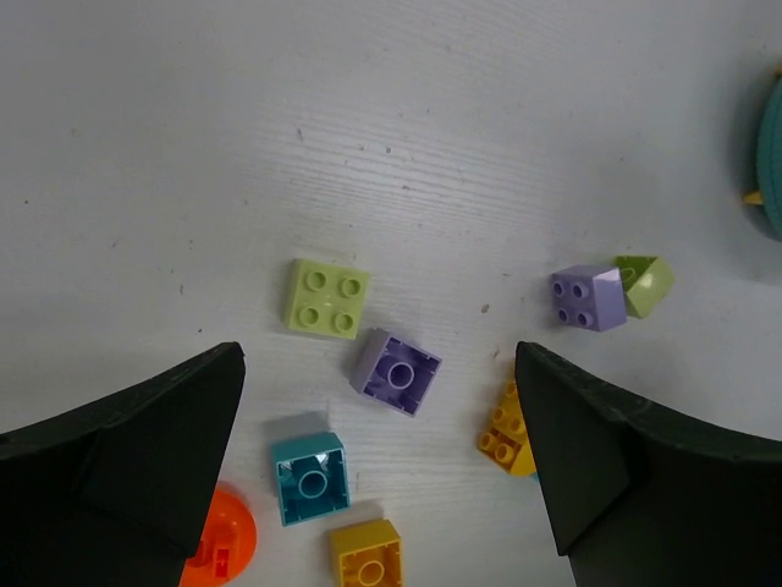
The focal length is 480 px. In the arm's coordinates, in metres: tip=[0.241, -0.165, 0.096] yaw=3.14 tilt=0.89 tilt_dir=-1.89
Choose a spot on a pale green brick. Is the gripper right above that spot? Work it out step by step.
Pale green brick: at (328, 297)
Going straight down, the gripper lands at: (327, 328)
Offset right in the picture ≈ 0.001 m
Offset up in the picture ≈ 0.014 m
Picture right, in the arm's axes = (cos(yaw), sin(yaw)) = (cos(3.14), sin(3.14)) = (-1.000, 0.002)
Picture up, in the arm's axes = (-sin(yaw), cos(yaw)) = (-0.002, -1.000)
Move = offset right × picture right + offset up × picture up = 0.001 × (-1.000, 0.002) + 0.014 × (-0.002, -1.000) = (-0.001, -0.014) m
Goal = tip + move = (0.241, -0.165) + (-0.001, -0.014) = (0.240, -0.179) m
Length of the move = √((-0.001)² + (-0.014)²) = 0.014 m
Lined up (within 0.02 m)? 0.014 < 0.02, so yes
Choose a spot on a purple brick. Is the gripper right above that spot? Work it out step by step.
Purple brick: at (395, 372)
Going straight down, the gripper lands at: (327, 328)
Offset right in the picture ≈ 0.036 m
Offset up in the picture ≈ -0.025 m
Picture right, in the arm's axes = (cos(yaw), sin(yaw)) = (cos(3.14), sin(3.14)) = (-1.000, 0.002)
Picture up, in the arm's axes = (-sin(yaw), cos(yaw)) = (-0.002, -1.000)
Move = offset right × picture right + offset up × picture up = 0.036 × (-1.000, 0.002) + (-0.025) × (-0.002, -1.000) = (-0.036, 0.025) m
Goal = tip + move = (0.241, -0.165) + (-0.036, 0.025) = (0.205, -0.140) m
Length of the move = √((-0.036)² + 0.025²) = 0.044 m
Lined up (within 0.02 m)? 0.044 ≥ 0.02, so no
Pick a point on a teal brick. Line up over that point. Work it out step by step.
Teal brick: at (309, 477)
Going straight down, the gripper lands at: (327, 328)
Offset right in the picture ≈ -0.008 m
Offset up in the picture ≈ -0.071 m
Picture right, in the arm's axes = (cos(yaw), sin(yaw)) = (cos(3.14), sin(3.14)) = (-1.000, 0.002)
Picture up, in the arm's axes = (-sin(yaw), cos(yaw)) = (-0.002, -1.000)
Move = offset right × picture right + offset up × picture up = -0.008 × (-1.000, 0.002) + (-0.071) × (-0.002, -1.000) = (0.008, 0.071) m
Goal = tip + move = (0.241, -0.165) + (0.008, 0.071) = (0.249, -0.094) m
Length of the move = √(0.008² + 0.071²) = 0.071 m
Already lined up (within 0.02 m)? 0.071 ≥ 0.02, so no
